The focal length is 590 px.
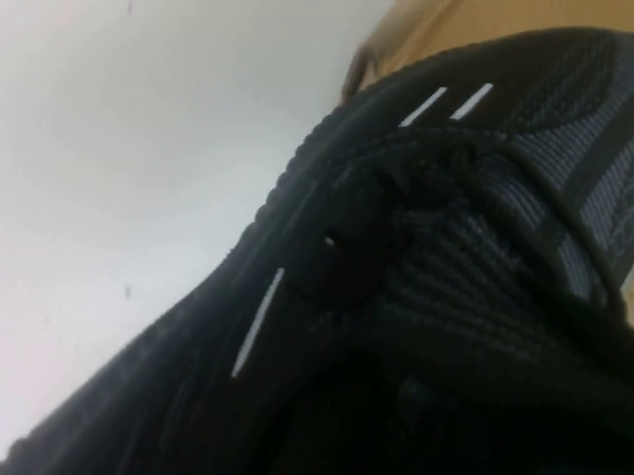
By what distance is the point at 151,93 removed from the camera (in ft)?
1.180

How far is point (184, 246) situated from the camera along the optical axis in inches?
13.90

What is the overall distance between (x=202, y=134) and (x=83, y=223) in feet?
0.286

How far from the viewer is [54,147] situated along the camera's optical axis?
0.354 meters

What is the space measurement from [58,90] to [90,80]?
0.019 metres

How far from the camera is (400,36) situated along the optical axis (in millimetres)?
370

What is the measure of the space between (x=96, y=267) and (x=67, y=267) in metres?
0.016

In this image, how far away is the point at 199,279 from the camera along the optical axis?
1.155 ft

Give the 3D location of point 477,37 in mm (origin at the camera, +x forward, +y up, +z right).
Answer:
(369, 127, 104)

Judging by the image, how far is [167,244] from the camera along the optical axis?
353 mm

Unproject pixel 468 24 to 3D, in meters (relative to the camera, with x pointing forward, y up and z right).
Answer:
(0.369, 0.135, 0.098)

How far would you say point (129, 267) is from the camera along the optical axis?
350mm

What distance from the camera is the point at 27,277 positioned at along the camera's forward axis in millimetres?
347

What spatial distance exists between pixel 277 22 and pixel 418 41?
0.087 meters
